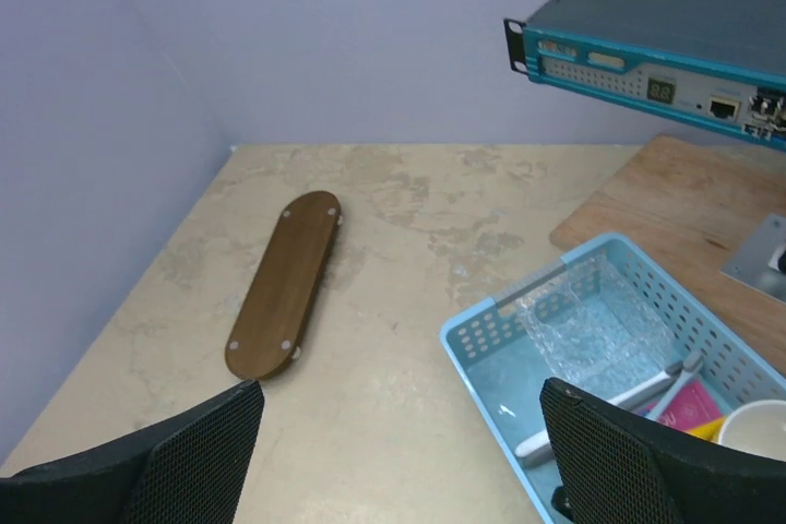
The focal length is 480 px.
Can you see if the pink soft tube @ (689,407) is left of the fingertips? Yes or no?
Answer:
No
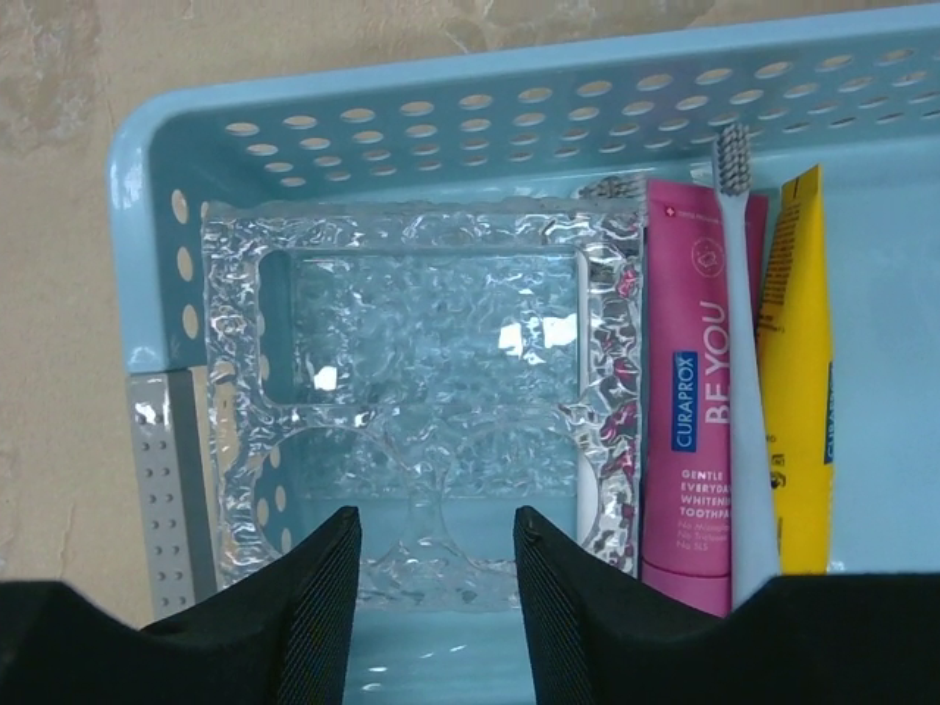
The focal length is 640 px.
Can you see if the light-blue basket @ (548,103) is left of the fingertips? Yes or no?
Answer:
No
